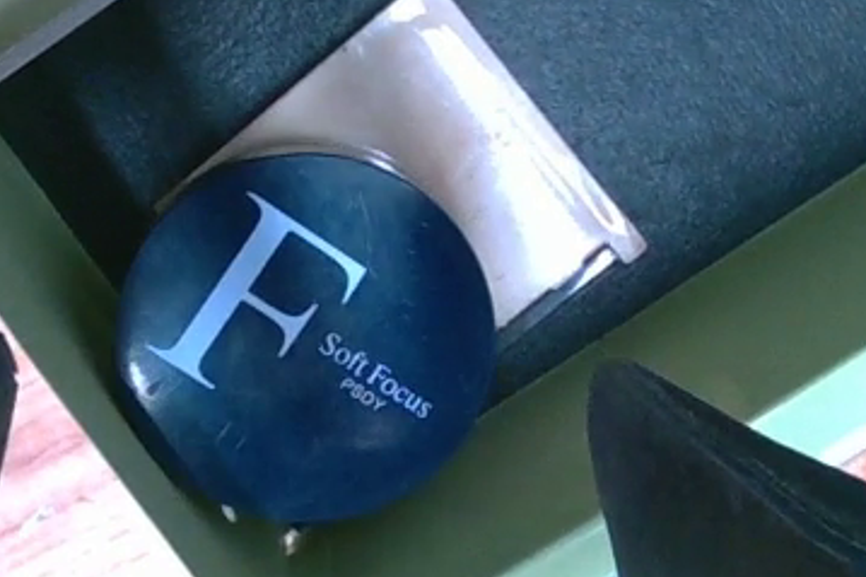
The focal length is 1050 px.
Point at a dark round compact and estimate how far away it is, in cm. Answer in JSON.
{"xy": [309, 327], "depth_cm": 17.2}
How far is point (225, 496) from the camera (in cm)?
17.7
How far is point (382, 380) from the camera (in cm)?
17.4
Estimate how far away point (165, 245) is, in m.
0.170
